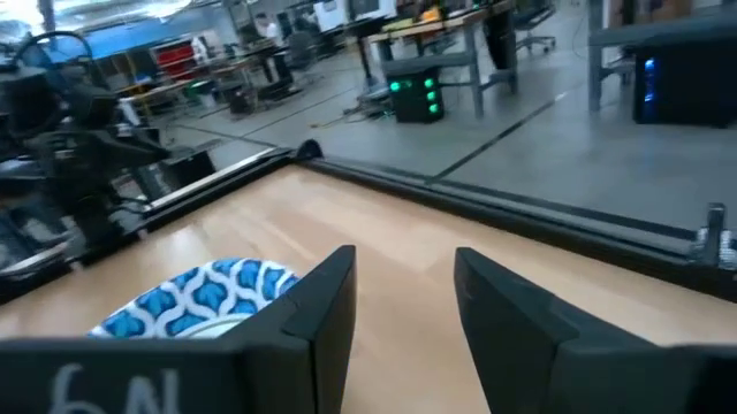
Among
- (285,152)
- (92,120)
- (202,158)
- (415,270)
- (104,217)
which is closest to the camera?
(415,270)

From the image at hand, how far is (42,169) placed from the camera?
0.530 m

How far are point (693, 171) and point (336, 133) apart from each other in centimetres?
343.7

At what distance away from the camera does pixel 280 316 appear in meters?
0.066

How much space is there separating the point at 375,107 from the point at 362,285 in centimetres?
472.6

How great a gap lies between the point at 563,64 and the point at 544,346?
5263 mm

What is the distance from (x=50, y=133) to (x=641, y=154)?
9.024 ft

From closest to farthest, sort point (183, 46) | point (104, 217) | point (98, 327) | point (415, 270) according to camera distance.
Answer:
point (98, 327), point (415, 270), point (104, 217), point (183, 46)

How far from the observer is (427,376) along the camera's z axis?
271 millimetres

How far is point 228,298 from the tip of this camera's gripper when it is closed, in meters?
0.221

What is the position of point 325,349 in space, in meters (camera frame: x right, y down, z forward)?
(-0.008, 0.027, 0.069)

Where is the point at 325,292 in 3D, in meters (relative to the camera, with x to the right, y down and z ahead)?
(-0.009, 0.018, 0.078)

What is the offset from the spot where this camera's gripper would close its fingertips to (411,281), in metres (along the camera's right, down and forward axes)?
(0.033, 0.057, 0.268)

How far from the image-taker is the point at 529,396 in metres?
0.067

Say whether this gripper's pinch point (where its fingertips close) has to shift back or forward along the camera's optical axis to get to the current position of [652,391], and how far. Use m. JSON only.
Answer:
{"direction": "back", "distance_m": 0.067}

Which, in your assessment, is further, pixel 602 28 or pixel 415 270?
pixel 602 28

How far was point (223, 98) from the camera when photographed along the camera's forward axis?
207.58 inches

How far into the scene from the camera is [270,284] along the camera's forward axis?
26.0 centimetres

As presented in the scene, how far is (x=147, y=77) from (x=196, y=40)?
786mm

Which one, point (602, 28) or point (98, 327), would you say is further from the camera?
point (602, 28)

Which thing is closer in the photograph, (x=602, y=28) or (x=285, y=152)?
(x=285, y=152)

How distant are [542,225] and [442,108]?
3.835 meters

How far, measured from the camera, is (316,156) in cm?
78.4

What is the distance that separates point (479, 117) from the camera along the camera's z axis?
372.1 cm

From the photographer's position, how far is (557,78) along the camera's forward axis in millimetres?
4161

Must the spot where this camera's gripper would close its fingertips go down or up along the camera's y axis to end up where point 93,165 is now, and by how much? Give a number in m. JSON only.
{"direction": "up", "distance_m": 0.079}

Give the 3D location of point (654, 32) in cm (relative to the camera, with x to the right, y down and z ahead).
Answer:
(200.5, -122.3, 258.0)
